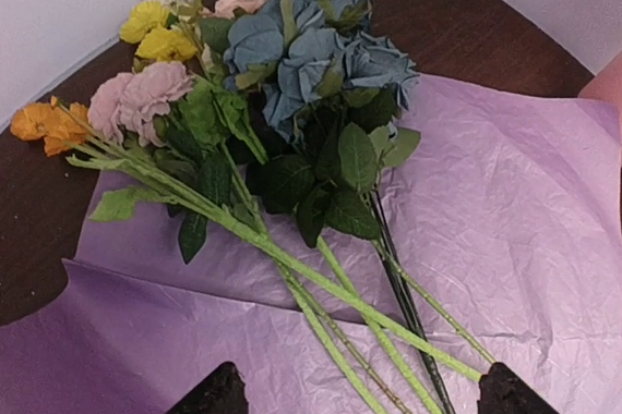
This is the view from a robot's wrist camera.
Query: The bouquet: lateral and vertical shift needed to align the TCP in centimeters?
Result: left by 4.2, up by 5.7
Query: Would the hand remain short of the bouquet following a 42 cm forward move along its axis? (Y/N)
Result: N.
